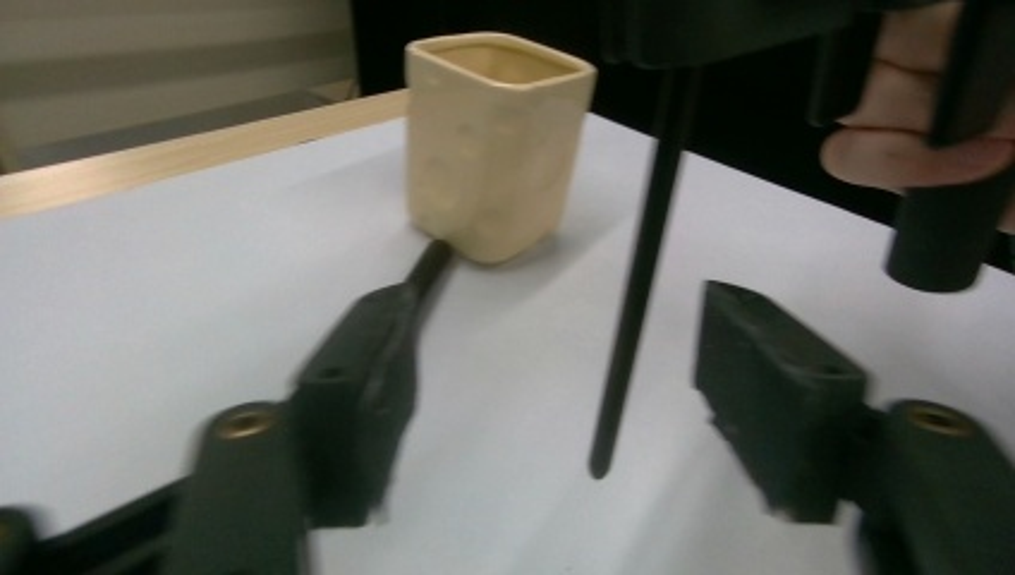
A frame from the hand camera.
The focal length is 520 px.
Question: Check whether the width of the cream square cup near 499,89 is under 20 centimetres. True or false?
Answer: true

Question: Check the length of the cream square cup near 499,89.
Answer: Based on the photo, the length of the cream square cup near 499,89 is estimated at 13.6 centimetres.

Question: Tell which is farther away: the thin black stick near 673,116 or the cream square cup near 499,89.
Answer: Of the thin black stick near 673,116 and the cream square cup near 499,89, the more distant from the viewpoint is the cream square cup.

